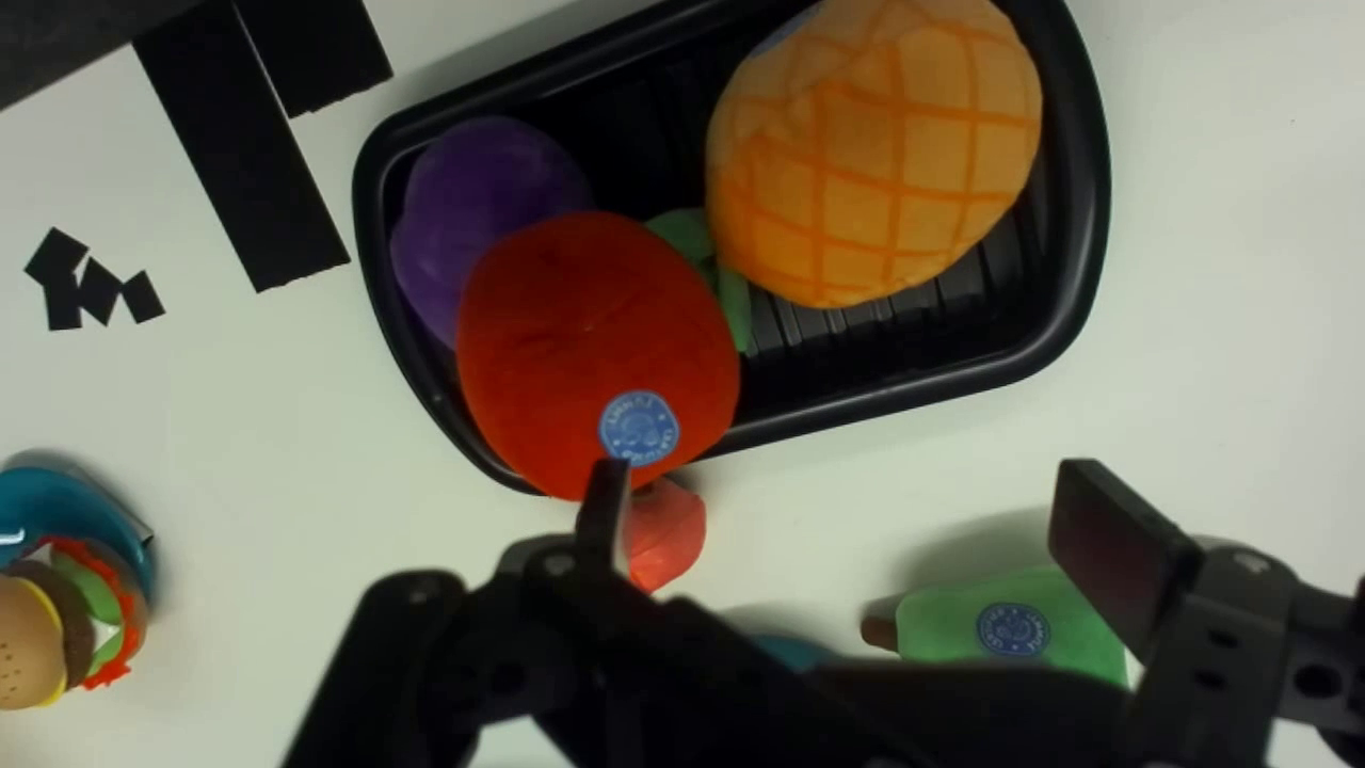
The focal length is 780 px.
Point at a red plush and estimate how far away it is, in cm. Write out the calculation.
Pixel: (594, 348)
Opposite edges: (529, 228), (654, 478)
Apparent span = sqrt((654 - 529)^2 + (478 - 228)^2) = 280 px
Real span ≈ 7.6 cm
Depth = focal length * real span / apparent span = 780 * 7.6 / 280 = 21.2 cm
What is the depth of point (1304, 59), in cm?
24.4
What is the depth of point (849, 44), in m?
0.191
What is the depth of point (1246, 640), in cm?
9.1
